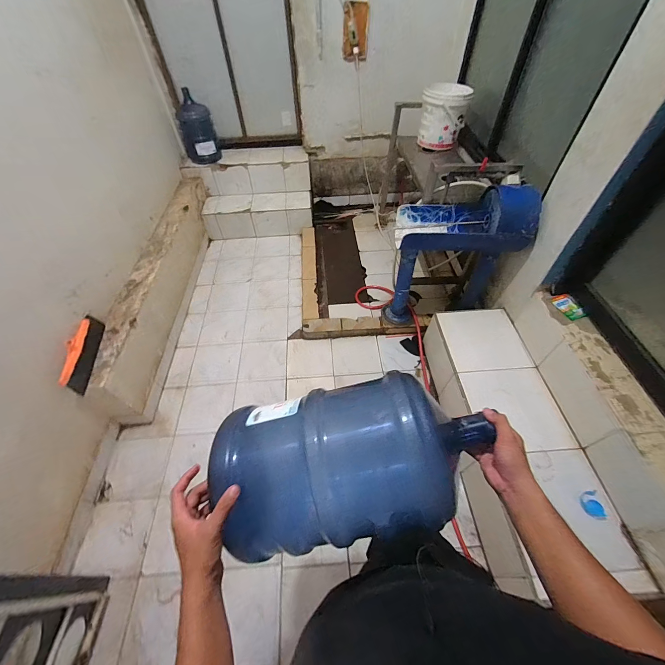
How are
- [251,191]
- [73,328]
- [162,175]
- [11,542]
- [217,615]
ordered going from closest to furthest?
[217,615]
[11,542]
[73,328]
[162,175]
[251,191]

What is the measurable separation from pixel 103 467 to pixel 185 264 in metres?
1.32

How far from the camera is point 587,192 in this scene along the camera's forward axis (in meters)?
1.13

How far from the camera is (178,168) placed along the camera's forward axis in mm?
2366

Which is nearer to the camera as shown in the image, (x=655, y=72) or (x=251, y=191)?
(x=655, y=72)

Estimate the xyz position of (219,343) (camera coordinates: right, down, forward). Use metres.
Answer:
(-0.729, 0.069, 1.953)

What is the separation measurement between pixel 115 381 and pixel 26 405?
29.0cm

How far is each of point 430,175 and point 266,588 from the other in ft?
6.45

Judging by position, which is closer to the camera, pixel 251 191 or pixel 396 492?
pixel 396 492

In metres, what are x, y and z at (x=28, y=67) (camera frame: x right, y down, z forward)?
(-1.240, -1.082, 1.231)

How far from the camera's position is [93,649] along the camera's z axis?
1.05 meters

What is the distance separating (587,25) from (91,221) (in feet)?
7.47

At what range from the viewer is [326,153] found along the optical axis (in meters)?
2.55

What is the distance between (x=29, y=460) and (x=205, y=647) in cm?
125.6

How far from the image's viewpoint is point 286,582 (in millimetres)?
1215

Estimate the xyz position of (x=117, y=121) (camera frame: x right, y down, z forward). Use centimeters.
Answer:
(-123.1, -120.8, 172.3)

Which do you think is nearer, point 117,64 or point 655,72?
point 655,72

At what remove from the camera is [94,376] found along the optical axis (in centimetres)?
135.5

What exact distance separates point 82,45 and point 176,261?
110.5 centimetres

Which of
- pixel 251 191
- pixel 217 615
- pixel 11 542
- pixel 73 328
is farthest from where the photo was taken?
pixel 251 191

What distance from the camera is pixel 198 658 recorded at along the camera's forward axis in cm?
35.6

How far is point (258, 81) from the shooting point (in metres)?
2.26

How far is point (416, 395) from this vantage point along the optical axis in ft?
1.56
